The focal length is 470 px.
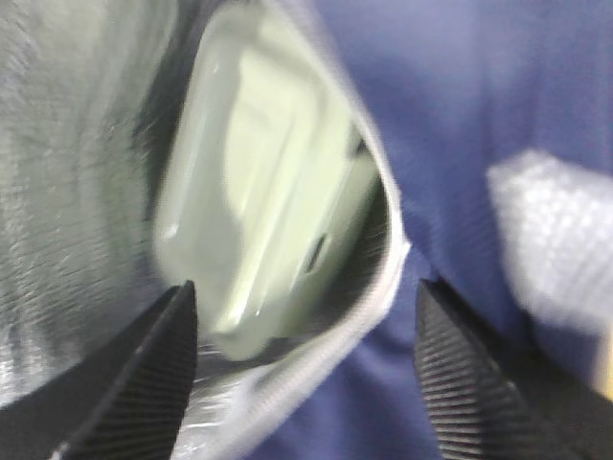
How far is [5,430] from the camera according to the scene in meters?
0.061

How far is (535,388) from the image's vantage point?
73 millimetres

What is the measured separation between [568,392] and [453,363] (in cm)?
2.5

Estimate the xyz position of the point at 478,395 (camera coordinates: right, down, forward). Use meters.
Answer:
(0.030, 0.032, 0.083)

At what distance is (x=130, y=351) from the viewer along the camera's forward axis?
3.32 inches

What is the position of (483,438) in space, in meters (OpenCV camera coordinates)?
(0.030, 0.038, 0.081)

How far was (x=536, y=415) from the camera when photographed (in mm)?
65

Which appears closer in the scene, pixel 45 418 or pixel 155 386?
pixel 45 418

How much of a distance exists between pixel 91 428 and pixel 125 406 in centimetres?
1.2

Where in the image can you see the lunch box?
[268,231]

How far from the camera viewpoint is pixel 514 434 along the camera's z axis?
0.069 m

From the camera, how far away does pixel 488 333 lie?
0.298 ft

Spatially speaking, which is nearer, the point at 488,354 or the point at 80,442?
the point at 80,442

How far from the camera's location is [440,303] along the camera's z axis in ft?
0.334

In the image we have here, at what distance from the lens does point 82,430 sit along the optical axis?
0.204 feet
